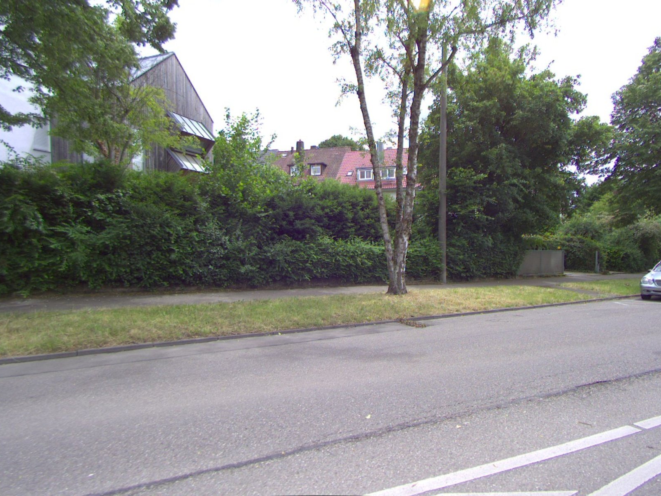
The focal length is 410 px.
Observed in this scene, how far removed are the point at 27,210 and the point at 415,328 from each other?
351 inches

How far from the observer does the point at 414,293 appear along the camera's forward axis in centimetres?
1103

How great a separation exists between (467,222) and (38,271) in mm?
14591

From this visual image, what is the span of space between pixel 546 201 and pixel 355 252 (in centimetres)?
1049

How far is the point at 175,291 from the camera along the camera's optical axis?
1101cm

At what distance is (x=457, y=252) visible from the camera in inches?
647

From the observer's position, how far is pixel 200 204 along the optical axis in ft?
35.1

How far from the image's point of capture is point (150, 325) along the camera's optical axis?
6894 millimetres

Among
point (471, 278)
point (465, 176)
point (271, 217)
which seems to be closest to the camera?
point (271, 217)

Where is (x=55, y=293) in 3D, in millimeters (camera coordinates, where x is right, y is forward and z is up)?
(-6610, 9654, -1048)

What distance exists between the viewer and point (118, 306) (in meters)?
9.10

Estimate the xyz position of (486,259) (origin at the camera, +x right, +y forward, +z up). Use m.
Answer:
(6.87, 18.08, -0.49)

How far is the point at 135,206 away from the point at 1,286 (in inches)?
131

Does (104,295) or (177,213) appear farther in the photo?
(177,213)

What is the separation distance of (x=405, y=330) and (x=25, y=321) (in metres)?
6.62

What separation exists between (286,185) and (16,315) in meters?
8.62

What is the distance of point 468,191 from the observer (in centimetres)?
1693

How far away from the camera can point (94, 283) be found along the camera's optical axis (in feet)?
32.8

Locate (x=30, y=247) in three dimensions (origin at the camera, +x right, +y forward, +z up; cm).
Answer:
(-702, 938, 1)

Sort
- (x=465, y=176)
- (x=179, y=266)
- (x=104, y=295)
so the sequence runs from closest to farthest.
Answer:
(x=104, y=295), (x=179, y=266), (x=465, y=176)

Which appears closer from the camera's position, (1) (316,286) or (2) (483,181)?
(1) (316,286)

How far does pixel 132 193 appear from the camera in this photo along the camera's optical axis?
35.0 feet

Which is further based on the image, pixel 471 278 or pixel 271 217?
pixel 471 278
